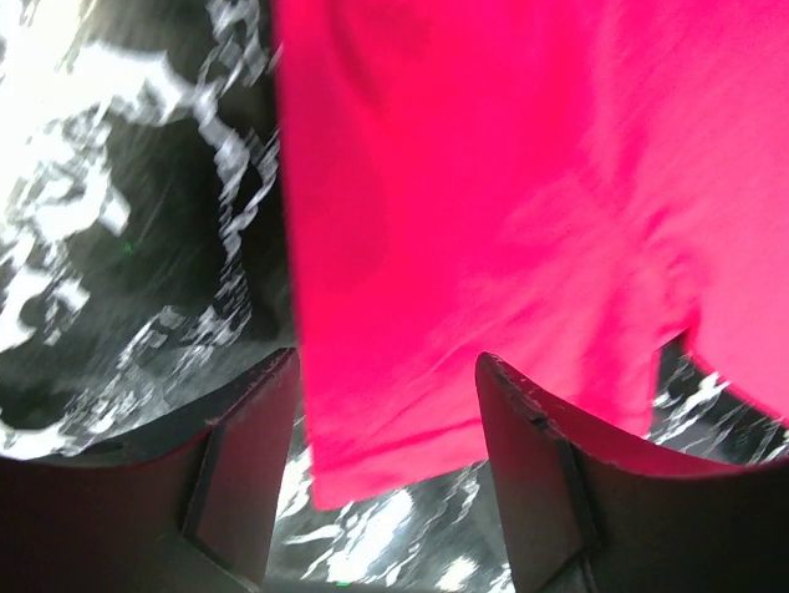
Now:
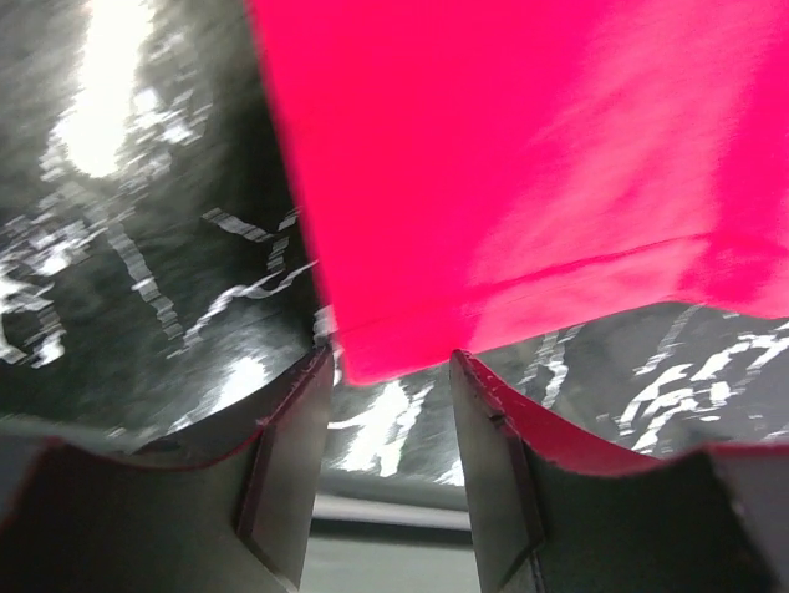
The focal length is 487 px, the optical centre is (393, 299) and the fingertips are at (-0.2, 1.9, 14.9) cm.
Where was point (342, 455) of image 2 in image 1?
[302, 567]
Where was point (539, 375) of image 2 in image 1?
[449, 510]
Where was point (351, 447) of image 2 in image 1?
[310, 561]
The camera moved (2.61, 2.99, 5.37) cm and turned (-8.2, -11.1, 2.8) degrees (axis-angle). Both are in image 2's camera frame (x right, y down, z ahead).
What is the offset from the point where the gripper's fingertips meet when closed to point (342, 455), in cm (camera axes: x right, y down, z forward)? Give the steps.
Match in image 1: (302, 567)
Lens distortion: small
Without the rotation = (302, 567) rotated by (8.2, 11.1, -2.8) degrees = (411, 481)
Shift in x = 411 − 342 = 69 px
Pixels from centre = 411 − 393 = 18 px
Depth = (focal length × move right − pixels from centre × move ahead) / shift = (487 × 2.61 − 18 × 5.37) / 69 = (1271.07 − 96.66) / 69 = 1174.41 / 69 = 17.0 cm
Right of the camera = (x − centre x) × depth / focal length = (342 − 393) × 17.0 / 487 = -1.8 cm
Down from the camera = (y − centre y) × depth / focal length = (455 − 299) × 17.0 / 487 = 5.4 cm
From the fingertips = (right, down, depth) − fingertips = (-1.8, 5.4, 17.0) − (-0.2, 1.9, 14.9) = (-1.6, 3.5, 2.1) cm
Between the fingers? no
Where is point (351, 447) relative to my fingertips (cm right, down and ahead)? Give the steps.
Match in image 1: (310, 561)
Lens distortion: small
Without the rotation = (310, 561) rotated by (8.2, 11.1, -2.8) degrees = (418, 476)
Shift in x = 418 − 351 = 67 px
Pixels from centre = 418 − 393 = 25 px
Depth = (focal length × move right − pixels from centre × move ahead) / shift = (487 × 2.61 − 25 × 5.37) / 67 = (1271.07 − 134.25) / 67 = 1136.82 / 67 = 17.0 cm
Right of the camera = (x − centre x) × depth / focal length = (351 − 393) × 17.0 / 487 = -1.5 cm
Down from the camera = (y − centre y) × depth / focal length = (447 − 299) × 17.0 / 487 = 5.2 cm
From the fingertips = (right, down, depth) − fingertips = (-1.5, 5.2, 17.0) − (-0.2, 1.9, 14.9) = (-1.3, 3.3, 2.1) cm
Between the fingers? no
